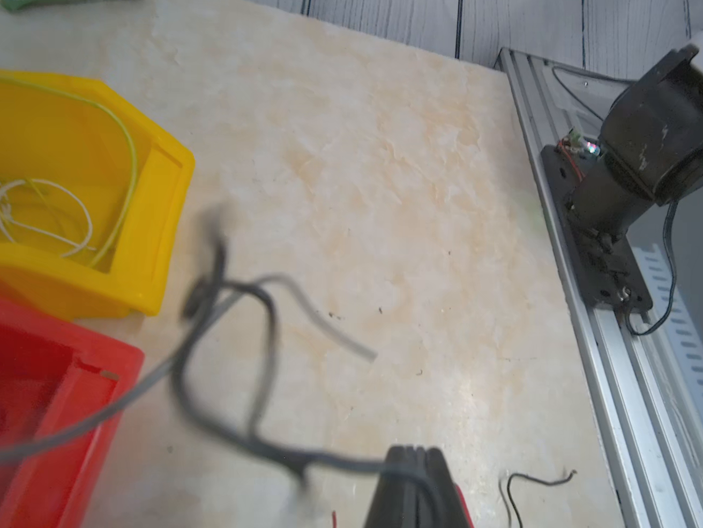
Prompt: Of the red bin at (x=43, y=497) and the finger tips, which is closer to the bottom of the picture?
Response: the red bin at (x=43, y=497)

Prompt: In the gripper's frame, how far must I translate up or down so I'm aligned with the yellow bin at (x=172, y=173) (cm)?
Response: 2.6 up

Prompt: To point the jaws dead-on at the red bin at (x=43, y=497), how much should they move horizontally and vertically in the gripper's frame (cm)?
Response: 14.2 left; 5.6 down

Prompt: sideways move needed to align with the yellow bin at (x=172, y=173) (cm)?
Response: 14.9 left

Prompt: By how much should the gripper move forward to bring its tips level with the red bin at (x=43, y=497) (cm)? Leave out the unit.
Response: 2.3

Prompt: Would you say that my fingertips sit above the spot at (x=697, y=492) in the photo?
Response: yes

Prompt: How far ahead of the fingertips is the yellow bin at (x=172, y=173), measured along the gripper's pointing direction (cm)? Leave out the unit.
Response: 16.6

